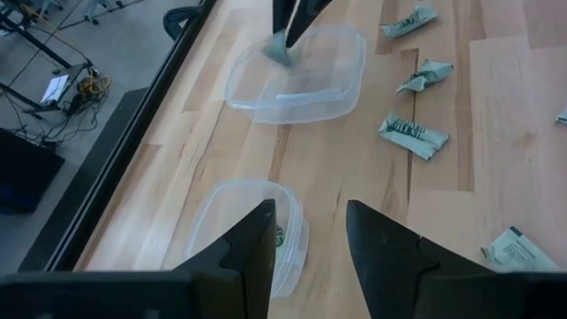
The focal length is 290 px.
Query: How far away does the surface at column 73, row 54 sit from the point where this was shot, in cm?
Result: 296.9cm or so.
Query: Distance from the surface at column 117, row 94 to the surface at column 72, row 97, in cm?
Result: They're about 54.9cm apart.
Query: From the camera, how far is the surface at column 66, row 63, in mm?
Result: Around 2841mm.
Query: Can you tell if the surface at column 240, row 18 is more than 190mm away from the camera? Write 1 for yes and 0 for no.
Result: 1
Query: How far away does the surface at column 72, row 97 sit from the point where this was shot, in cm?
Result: The depth is 258.6cm.
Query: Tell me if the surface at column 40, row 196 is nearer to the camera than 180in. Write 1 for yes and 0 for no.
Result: 1
